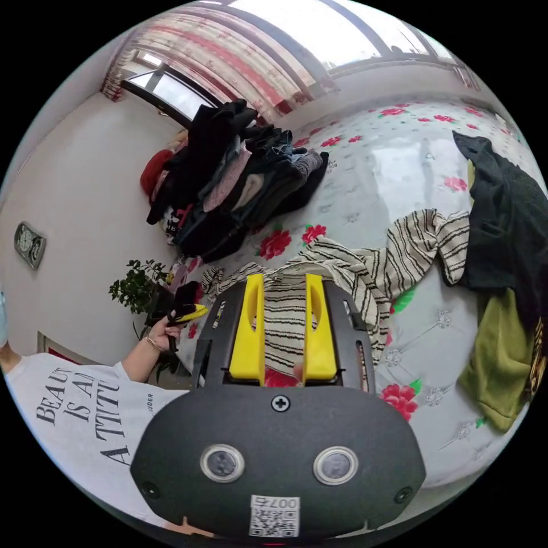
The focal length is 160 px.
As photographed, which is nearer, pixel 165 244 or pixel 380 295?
pixel 380 295

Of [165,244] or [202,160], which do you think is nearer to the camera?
[202,160]

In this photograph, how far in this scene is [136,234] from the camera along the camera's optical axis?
3.427 feet

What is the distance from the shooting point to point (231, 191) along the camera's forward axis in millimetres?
498

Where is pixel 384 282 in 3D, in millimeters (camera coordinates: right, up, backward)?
(209, -5, -266)

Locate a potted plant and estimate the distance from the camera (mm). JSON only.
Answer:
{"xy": [137, 285], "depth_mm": 812}

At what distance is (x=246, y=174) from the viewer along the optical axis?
44.4cm

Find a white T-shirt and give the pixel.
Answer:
[74,411]

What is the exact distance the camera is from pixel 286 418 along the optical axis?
4.0cm

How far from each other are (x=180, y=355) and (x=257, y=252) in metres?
0.599

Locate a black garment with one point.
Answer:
(508, 217)

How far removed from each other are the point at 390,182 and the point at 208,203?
627 millimetres

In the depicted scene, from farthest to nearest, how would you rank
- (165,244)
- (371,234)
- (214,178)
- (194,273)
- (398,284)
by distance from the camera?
(165,244), (194,273), (214,178), (371,234), (398,284)

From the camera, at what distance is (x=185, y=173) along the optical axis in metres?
0.426

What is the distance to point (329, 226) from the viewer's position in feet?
1.424

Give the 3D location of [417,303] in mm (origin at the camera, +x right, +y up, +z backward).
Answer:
(252, -41, -216)

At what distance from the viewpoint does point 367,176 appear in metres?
0.420

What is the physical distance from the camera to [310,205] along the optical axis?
53.3 centimetres

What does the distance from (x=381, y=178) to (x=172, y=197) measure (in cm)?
73.5

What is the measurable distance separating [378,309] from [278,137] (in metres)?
0.608
